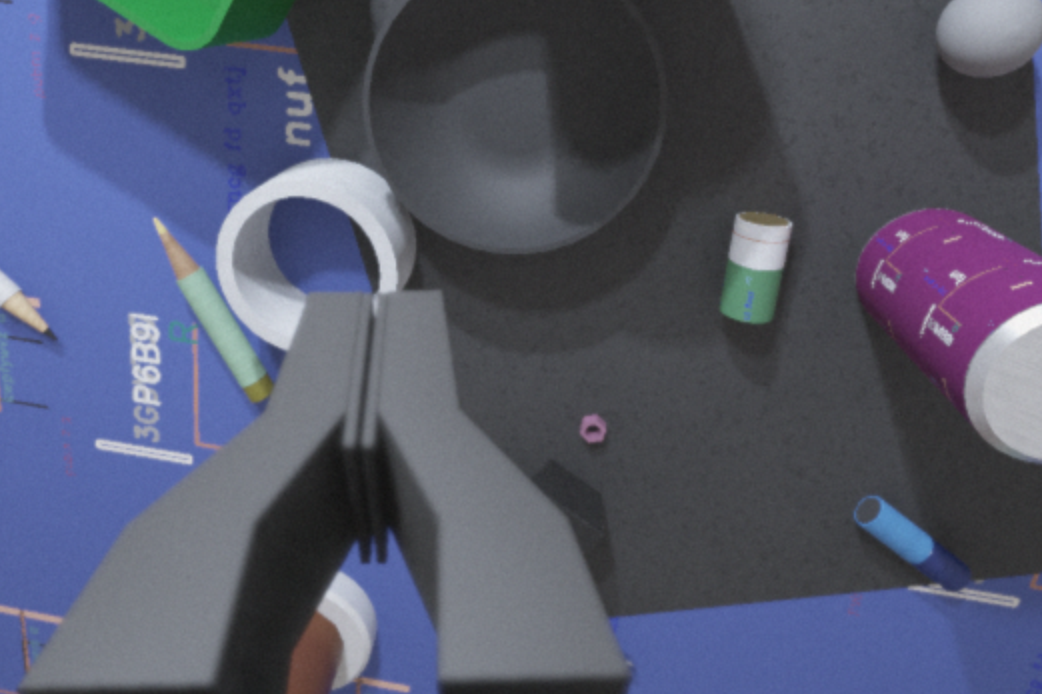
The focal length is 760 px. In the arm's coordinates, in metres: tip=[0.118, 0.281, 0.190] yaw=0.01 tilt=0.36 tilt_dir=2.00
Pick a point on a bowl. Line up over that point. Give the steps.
Bowl: at (515, 101)
Where the gripper would land: (518, 91)
Gap right in the picture ~ -0.001 m
Gap up in the picture ~ -0.005 m
Picture right, in the arm's axes = (cos(yaw), sin(yaw)) = (cos(0.01), sin(0.01)) = (1.000, 0.010)
Picture up, in the arm's axes = (-sin(yaw), cos(yaw)) = (-0.010, 1.000)
Move = gap right * picture right + gap up * picture up = -0.001 * (1.000, 0.010) + (-0.005) * (-0.010, 1.000) = (-0.001, -0.005) m
Goal = tip + move = (0.118, 0.281) + (-0.001, -0.005) = (0.117, 0.276) m
Distance to move = sqrt((-0.001)**2 + (-0.005)**2) = 0.005 m
Already lined up (within 0.02 m)? 0.005 < 0.02, so yes
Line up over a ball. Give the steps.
Ball: at (991, 29)
Where the gripper would land: (518, 91)
Gap right in the picture ~ 0.195 m
Gap up in the picture ~ 0.031 m
Picture right, in the arm's axes = (cos(yaw), sin(yaw)) = (cos(0.01), sin(0.01)) = (1.000, 0.010)
Picture up, in the arm's axes = (-sin(yaw), cos(yaw)) = (-0.010, 1.000)
Move = gap right * picture right + gap up * picture up = 0.195 * (1.000, 0.010) + 0.031 * (-0.010, 1.000) = (0.195, 0.033) m
Goal = tip + move = (0.118, 0.281) + (0.195, 0.033) = (0.313, 0.314) m
Distance to move = sqrt(0.195**2 + 0.033**2) = 0.198 m
Already lined up (within 0.02 m)? 0.198 >= 0.02, so no
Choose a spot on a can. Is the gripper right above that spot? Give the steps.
Can: at (993, 331)
Where the gripper would land: (518, 91)
Gap right in the picture ~ 0.177 m
Gap up in the picture ~ -0.069 m
Picture right, in the arm's axes = (cos(yaw), sin(yaw)) = (cos(0.01), sin(0.01)) = (1.000, 0.010)
Picture up, in the arm's axes = (-sin(yaw), cos(yaw)) = (-0.010, 1.000)
Move = gap right * picture right + gap up * picture up = 0.177 * (1.000, 0.010) + (-0.069) * (-0.010, 1.000) = (0.178, -0.067) m
Goal = tip + move = (0.118, 0.281) + (0.178, -0.067) = (0.296, 0.214) m
Distance to move = sqrt(0.178**2 + (-0.067)**2) = 0.190 m
Lined up (within 0.02 m)? 0.190 >= 0.02, so no
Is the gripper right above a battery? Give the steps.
Battery: at (755, 267)
Where the gripper would land: (518, 91)
Gap right in the picture ~ 0.117 m
Gap up in the picture ~ -0.080 m
Picture right, in the arm's axes = (cos(yaw), sin(yaw)) = (cos(0.01), sin(0.01)) = (1.000, 0.010)
Picture up, in the arm's axes = (-sin(yaw), cos(yaw)) = (-0.010, 1.000)
Move = gap right * picture right + gap up * picture up = 0.117 * (1.000, 0.010) + (-0.080) * (-0.010, 1.000) = (0.118, -0.079) m
Goal = tip + move = (0.118, 0.281) + (0.118, -0.079) = (0.236, 0.202) m
Distance to move = sqrt(0.118**2 + (-0.079)**2) = 0.142 m
Lined up (within 0.02 m)? 0.142 >= 0.02, so no
